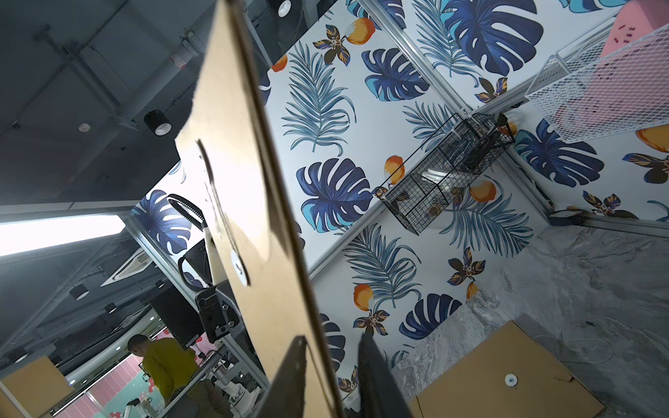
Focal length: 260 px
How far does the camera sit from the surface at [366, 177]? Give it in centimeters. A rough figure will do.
Maybe 85 cm.
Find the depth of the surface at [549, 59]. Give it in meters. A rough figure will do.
Depth: 0.44 m.
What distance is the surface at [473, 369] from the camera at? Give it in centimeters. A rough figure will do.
The depth is 62 cm.
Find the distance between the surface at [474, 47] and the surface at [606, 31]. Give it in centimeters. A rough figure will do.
approx 27 cm
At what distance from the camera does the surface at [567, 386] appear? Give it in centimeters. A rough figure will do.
Close to 46 cm.
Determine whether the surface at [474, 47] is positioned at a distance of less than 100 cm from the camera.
Yep
